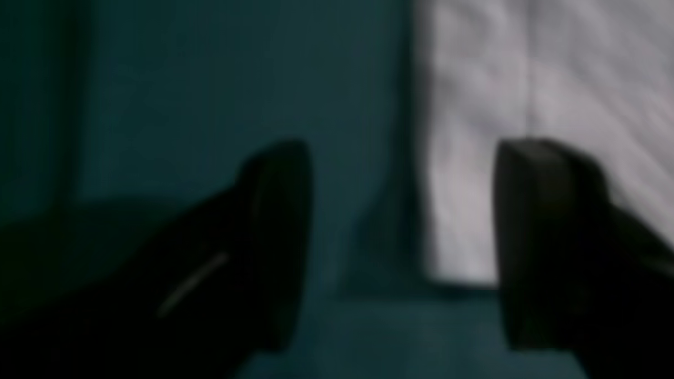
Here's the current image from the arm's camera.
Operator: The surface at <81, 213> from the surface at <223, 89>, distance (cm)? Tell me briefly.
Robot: 4.8 centimetres
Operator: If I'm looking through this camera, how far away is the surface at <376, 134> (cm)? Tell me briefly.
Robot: Looks like 14.4 centimetres.
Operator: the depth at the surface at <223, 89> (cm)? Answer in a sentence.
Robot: The surface at <223, 89> sits about 14.2 centimetres away.
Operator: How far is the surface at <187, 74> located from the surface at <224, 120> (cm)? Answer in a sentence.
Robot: I'd say 1.5 centimetres.
